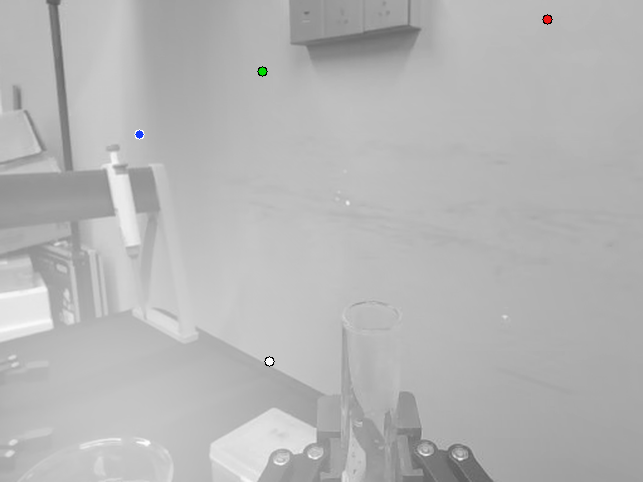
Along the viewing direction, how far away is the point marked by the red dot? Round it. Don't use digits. twenty-five inches
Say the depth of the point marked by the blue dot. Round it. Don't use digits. fifty-eight inches
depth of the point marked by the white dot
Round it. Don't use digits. forty-seven inches
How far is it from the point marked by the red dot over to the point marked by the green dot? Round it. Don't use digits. twenty-three inches
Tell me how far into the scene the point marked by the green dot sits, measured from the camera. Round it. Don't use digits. forty-one inches
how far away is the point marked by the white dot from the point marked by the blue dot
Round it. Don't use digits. thirty-one inches
